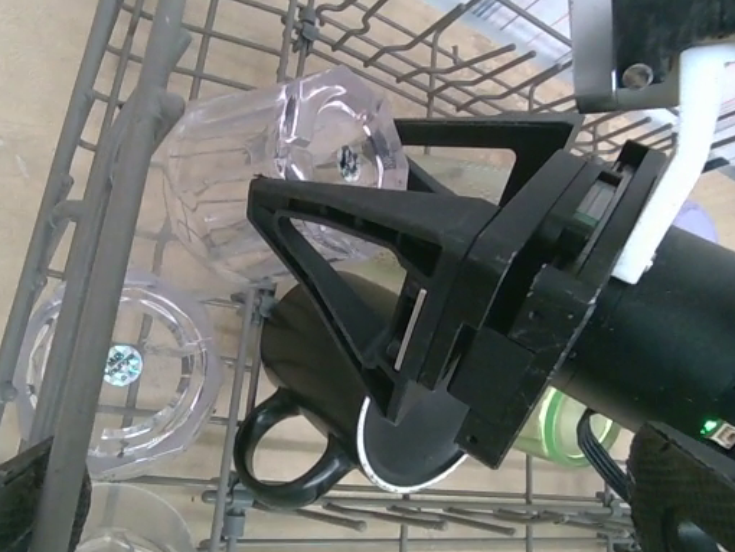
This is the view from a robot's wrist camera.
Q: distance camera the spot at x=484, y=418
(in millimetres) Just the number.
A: 142
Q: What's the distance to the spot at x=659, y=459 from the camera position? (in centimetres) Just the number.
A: 8.9
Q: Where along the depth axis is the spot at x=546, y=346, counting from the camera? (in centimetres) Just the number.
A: 12.3
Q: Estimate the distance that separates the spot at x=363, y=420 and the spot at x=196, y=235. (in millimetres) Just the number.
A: 102
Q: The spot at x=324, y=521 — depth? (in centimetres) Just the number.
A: 34.3
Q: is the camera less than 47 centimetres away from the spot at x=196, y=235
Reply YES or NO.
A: YES
